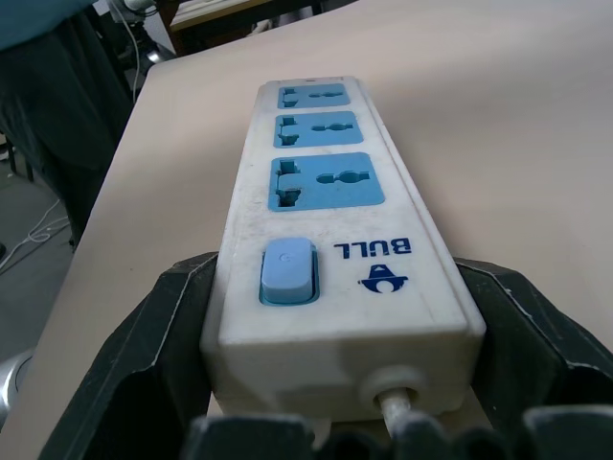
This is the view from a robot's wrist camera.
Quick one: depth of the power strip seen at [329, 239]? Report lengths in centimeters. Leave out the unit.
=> 9.0
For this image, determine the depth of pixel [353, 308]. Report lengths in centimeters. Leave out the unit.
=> 7.4
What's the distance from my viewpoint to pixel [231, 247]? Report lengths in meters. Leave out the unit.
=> 0.090
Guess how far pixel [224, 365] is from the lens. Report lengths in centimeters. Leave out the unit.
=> 7.1
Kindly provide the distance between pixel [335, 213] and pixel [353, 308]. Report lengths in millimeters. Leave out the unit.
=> 31
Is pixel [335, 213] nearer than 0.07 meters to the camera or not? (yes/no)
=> No.
